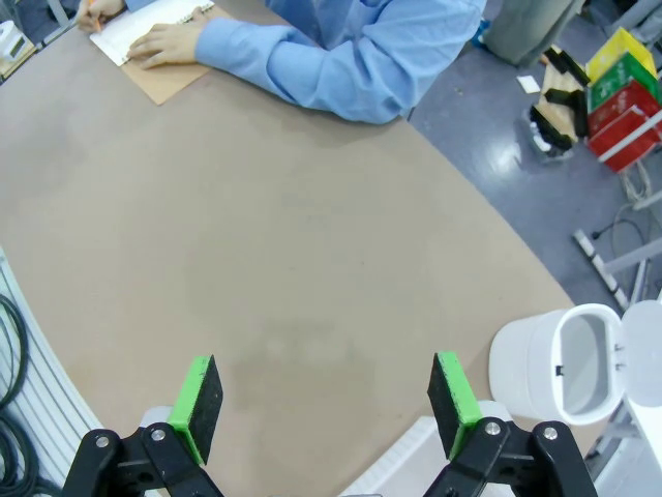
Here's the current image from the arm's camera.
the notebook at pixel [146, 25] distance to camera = 53.2 cm.
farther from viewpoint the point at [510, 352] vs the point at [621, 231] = The point at [621, 231].
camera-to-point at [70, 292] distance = 41.4 cm.
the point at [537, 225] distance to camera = 156.2 cm.
